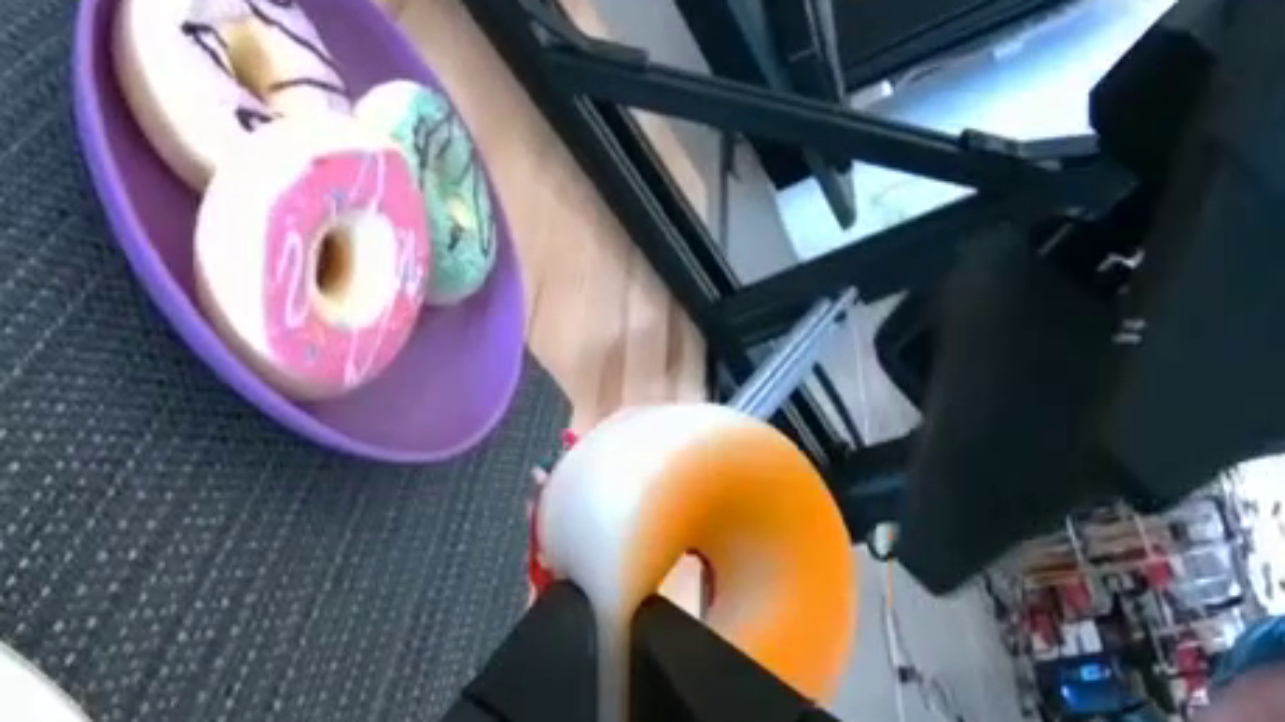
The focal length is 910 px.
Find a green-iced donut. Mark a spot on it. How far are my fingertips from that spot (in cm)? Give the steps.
Where the fingertips would meet: at (621, 629), depth ≈ 11.0 cm
Green-iced donut: at (401, 107), depth ≈ 32.0 cm
Forward = object depth - fingertip depth = 32.0 - 11.0 = 21.0 cm
Right of the fingertips ≈ -5.8 cm
Down from the fingertips ≈ -14.8 cm
Distance = √(forward² + right² + down²) = √(21.0² + (-5.8)² + (-14.8)²) = 26.3 cm
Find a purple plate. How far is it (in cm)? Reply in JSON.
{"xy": [412, 418], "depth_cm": 32.5}
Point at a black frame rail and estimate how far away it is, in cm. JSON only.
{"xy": [594, 79], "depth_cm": 52.9}
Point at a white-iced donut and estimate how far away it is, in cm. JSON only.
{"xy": [222, 57], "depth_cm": 27.0}
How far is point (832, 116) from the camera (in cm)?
54.9
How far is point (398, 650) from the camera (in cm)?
33.4
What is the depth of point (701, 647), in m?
0.088
